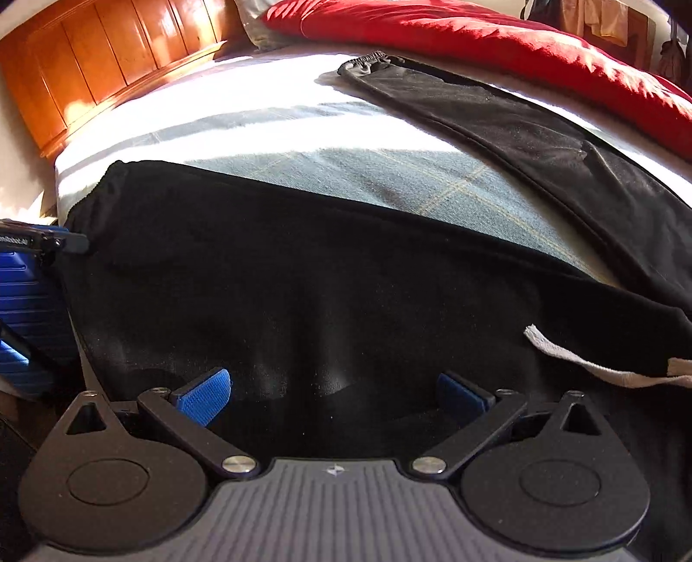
**Question:** point (180, 106) further than 100 centimeters from cam
(Y/N)
**Answer:** N.

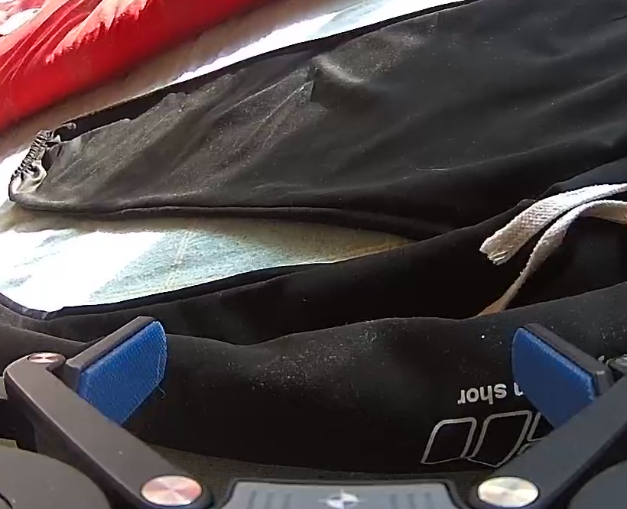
**Question:** point (63, 228) further than 31 centimeters from cam
(Y/N)
**Answer:** Y.

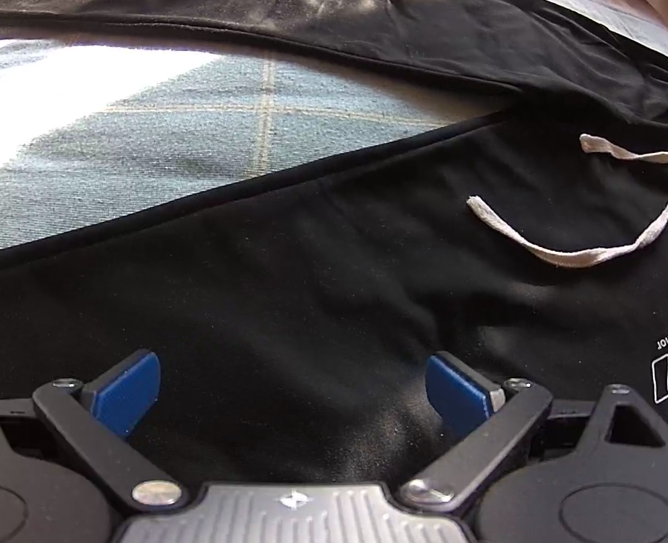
**Question:** point (494, 14) further than 20 centimeters from cam
(Y/N)
**Answer:** Y.

